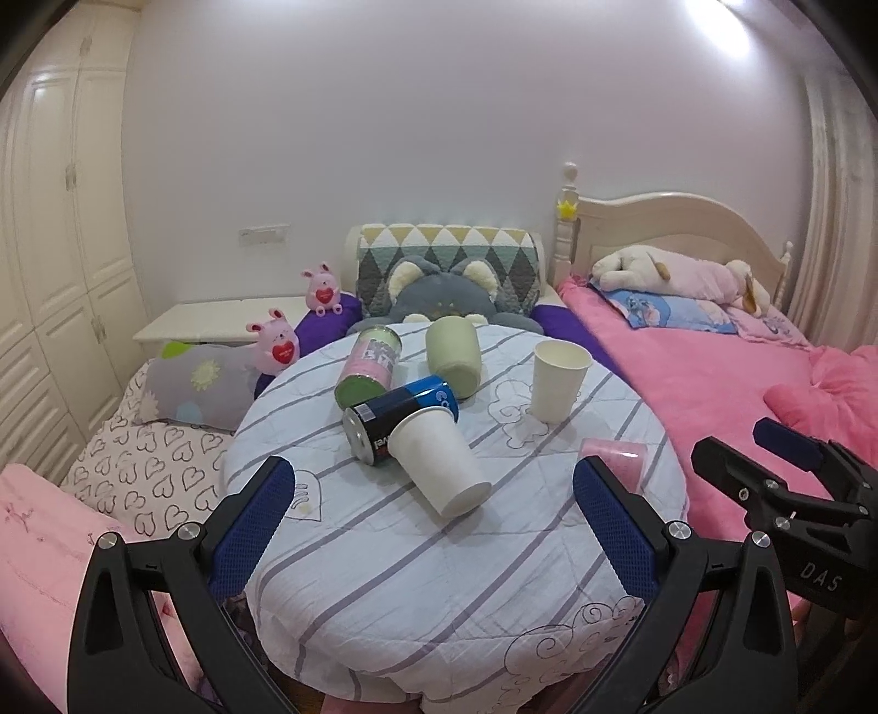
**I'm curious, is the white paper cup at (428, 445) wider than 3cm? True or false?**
True

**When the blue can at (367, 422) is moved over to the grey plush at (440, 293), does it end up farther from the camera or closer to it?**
Farther

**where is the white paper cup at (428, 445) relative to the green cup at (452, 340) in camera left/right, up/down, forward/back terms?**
Left by 3.0cm, then down by 9.8cm, then back by 15.3cm

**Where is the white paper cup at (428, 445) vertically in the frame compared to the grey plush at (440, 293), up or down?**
Down

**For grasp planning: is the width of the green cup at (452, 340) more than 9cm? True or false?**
False

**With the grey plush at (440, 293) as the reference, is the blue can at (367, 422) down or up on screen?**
Down

